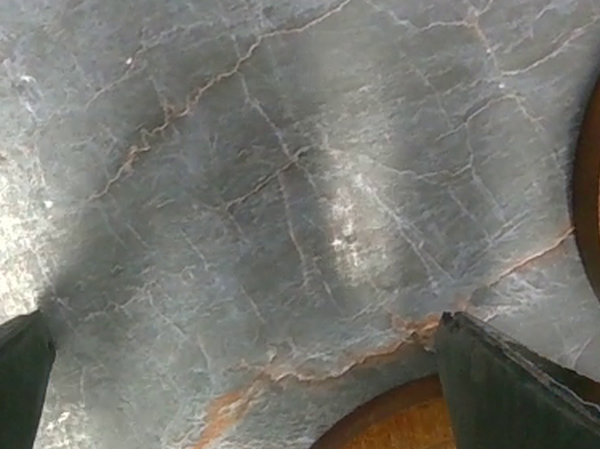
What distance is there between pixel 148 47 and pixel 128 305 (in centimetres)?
5.6

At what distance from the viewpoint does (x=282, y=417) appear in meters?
0.159

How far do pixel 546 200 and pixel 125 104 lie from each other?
0.302 feet

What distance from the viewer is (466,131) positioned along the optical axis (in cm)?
14.9

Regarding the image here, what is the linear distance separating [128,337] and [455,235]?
0.247ft

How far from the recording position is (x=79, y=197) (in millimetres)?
144

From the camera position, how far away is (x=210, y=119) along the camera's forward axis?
5.66 inches

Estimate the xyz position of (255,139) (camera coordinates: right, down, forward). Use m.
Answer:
(-0.010, -0.018, 0.145)

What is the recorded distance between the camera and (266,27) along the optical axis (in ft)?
0.463

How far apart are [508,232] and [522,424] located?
0.057 meters

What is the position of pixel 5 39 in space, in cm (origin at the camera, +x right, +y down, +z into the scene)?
(-6.0, -3.8, 13.7)

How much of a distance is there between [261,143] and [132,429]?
0.072 metres

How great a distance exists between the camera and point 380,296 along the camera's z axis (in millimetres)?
155

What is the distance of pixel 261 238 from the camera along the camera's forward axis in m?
0.150

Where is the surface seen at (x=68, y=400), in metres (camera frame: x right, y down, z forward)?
(-0.053, 0.040, 0.153)

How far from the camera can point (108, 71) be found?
0.140 m

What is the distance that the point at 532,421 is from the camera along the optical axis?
0.102 meters
